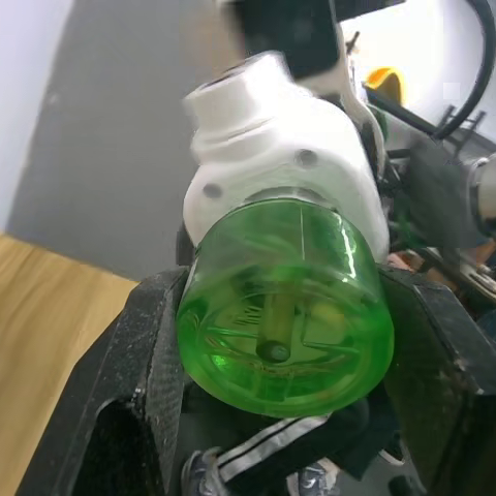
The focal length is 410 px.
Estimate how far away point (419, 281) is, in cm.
8.1
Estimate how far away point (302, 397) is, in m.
0.090
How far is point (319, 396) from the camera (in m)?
0.089
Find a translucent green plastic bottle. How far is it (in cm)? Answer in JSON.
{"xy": [284, 322], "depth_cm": 8.1}
